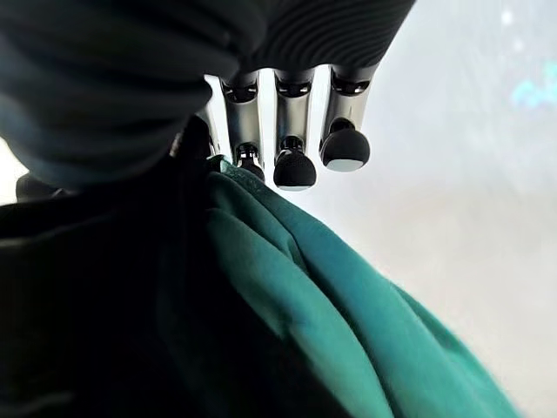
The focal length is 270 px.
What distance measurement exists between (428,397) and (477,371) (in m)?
0.029

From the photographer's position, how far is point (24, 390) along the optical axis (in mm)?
55

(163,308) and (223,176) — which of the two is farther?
(223,176)

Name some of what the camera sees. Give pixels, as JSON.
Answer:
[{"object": "teal garment", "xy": [349, 321]}]

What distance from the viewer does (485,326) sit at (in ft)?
1.085

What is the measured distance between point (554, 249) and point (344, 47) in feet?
1.175

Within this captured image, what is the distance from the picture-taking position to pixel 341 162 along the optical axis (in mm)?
119

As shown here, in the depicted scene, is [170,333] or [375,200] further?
[375,200]

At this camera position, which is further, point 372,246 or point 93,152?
point 372,246

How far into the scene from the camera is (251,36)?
63 mm

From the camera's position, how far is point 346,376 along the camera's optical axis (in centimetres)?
6.5

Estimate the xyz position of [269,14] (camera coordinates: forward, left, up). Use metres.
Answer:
(0.065, -0.001, 0.048)

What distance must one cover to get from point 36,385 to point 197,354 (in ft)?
0.114

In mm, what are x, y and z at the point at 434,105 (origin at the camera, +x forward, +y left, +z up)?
(338, -208, 140)

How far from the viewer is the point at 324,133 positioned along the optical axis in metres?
0.126

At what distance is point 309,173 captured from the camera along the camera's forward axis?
12.3 cm

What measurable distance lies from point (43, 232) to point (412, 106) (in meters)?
0.401

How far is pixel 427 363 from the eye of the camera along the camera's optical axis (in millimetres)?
69
